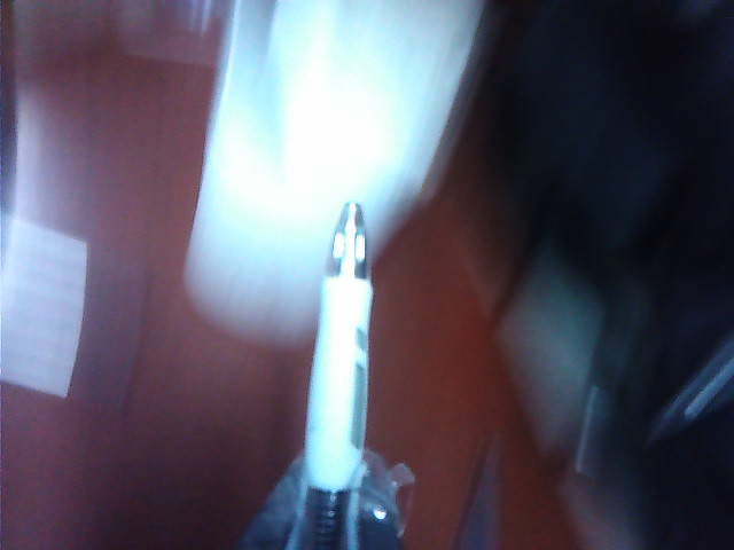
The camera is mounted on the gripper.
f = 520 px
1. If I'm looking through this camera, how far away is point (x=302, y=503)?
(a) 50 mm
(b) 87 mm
b
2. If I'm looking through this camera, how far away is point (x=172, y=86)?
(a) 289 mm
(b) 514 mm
a
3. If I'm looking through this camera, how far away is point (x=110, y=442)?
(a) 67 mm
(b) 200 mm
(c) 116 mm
b
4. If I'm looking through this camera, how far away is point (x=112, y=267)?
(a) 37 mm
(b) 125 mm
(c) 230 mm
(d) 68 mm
c
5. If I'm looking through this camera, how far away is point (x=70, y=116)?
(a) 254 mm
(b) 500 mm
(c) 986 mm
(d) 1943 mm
a
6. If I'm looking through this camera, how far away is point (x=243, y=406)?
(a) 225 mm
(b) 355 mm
a
